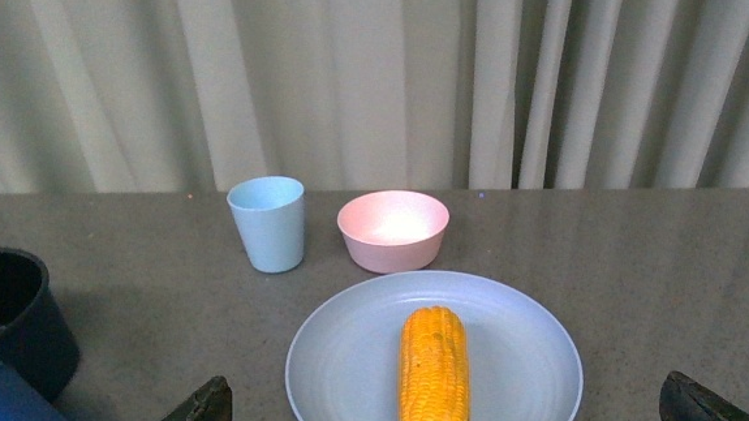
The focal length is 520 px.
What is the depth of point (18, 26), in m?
0.628
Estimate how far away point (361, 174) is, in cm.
70.9
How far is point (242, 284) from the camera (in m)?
0.537
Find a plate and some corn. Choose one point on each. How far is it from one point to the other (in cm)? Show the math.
Plate: at (341, 364), depth ≈ 42.6 cm
Corn: at (434, 370), depth ≈ 34.5 cm
Offset in the image plane ≈ 7.1 cm
Depth offset = 42.6 − 34.5 = 8.1 cm
Total distance = √(offset in the image plane² + depth offset²) = √(7.1² + 8.1²) = 10.8 cm
